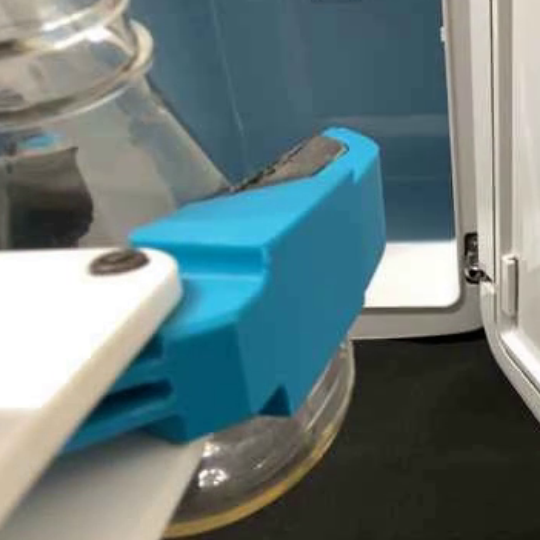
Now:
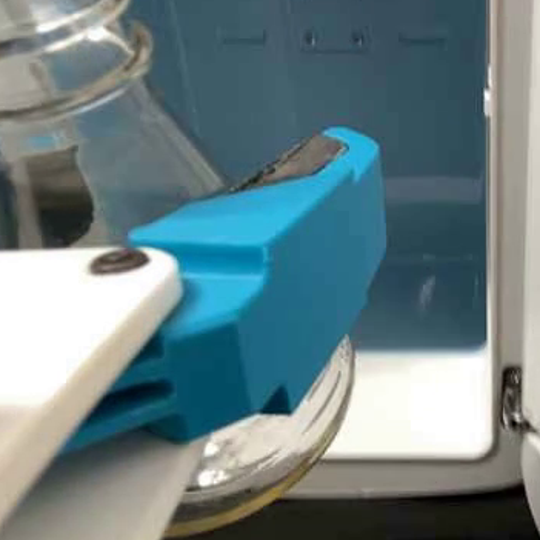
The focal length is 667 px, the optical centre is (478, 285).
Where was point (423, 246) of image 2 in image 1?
[414, 166]
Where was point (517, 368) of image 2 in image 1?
[474, 234]
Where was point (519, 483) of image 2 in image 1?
[480, 326]
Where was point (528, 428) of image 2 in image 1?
[482, 276]
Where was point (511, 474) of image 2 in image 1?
[475, 320]
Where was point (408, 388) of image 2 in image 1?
[399, 265]
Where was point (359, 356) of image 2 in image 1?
hidden
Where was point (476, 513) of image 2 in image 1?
[449, 347]
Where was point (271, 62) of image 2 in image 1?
[284, 11]
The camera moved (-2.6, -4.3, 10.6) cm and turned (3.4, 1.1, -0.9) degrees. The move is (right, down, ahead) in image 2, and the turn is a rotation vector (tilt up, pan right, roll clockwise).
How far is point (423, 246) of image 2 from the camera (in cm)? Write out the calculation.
Match in image 1: (414, 166)
Lens distortion: small
With the camera's turn undone = (414, 166) rotated by (-3.4, -1.1, 0.9) degrees = (403, 205)
Parallax in y = 205 − 246 = -41 px
Pixels from centre = 205 − 285 = -80 px
Depth = (focal length × move down − pixels from centre × move ahead) ÷ parallax = (667 × (-4.3) − (-80) × 10.6) ÷ (-41) = (-2868.1 − (-848)) ÷ (-41) = -2020.1 ÷ (-41) = 49.3 cm
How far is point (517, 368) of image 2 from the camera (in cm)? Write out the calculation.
Match in image 1: (474, 234)
Lens distortion: small
With the camera's turn undone = (474, 234) rotated by (-3.4, -1.1, 0.9) degrees = (462, 274)
Parallax in y = 274 − 368 = -94 px
Pixels from centre = 274 − 285 = -11 px
Depth = (focal length × move down − pixels from centre × move ahead) ÷ parallax = (667 × (-4.3) − (-11) × 10.6) ÷ (-94) = (-2868.1 − (-116.6)) ÷ (-94) = -2751.5 ÷ (-94) = 29.3 cm
